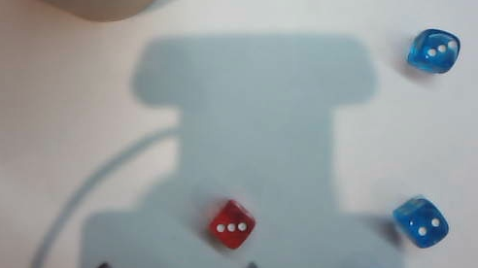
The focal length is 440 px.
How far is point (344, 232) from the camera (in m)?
0.15
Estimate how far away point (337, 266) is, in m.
0.15
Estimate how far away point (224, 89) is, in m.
0.16
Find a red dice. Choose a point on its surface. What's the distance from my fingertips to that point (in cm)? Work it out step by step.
Where the fingertips would meet: pixel (178, 262), depth ≈ 9.6 cm
Red dice: pixel (232, 225), depth ≈ 14.7 cm
Ahead = object depth - fingertip depth = 14.7 - 9.6 = 5.1 cm
Right of the fingertips ≈ 1.3 cm
Down from the fingertips ≈ 0.8 cm
Total distance = √(ahead² + right² + down²) = √(5.1² + 1.3² + 0.8²) = 5.3 cm
